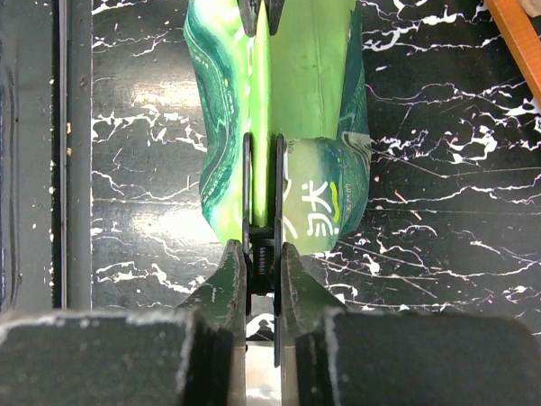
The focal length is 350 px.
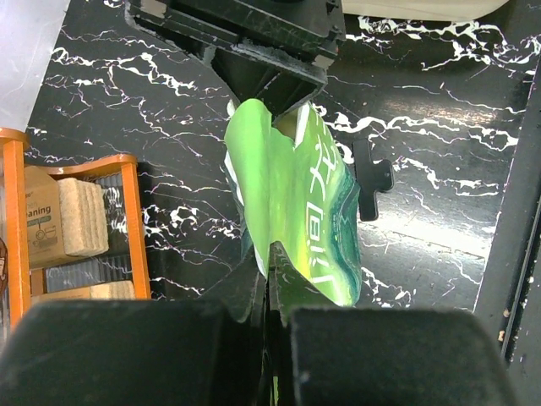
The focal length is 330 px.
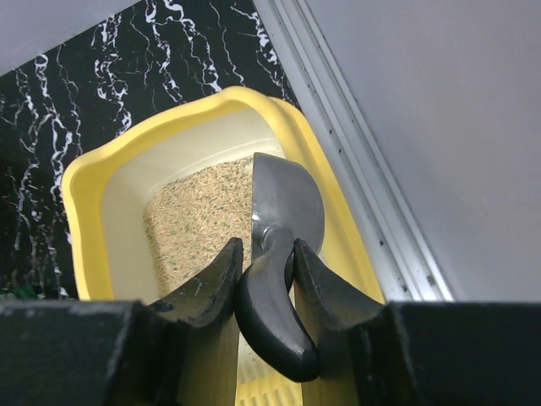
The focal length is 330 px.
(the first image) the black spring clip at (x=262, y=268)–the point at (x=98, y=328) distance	10.2 cm.
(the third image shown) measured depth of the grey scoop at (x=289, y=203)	17.0 cm.
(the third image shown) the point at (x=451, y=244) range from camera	34.3 cm.
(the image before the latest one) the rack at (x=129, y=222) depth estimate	44.9 cm.
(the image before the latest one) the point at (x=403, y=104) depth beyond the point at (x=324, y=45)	25.6 cm.
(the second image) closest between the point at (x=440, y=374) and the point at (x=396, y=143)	The point at (x=440, y=374).
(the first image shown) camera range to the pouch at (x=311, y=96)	18.4 cm.
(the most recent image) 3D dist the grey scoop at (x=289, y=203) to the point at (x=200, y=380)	11.6 cm.
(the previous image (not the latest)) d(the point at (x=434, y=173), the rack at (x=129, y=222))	39.7 cm.
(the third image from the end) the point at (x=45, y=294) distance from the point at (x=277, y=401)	26.7 cm.
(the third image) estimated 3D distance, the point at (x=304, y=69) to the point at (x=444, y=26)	28.5 cm.
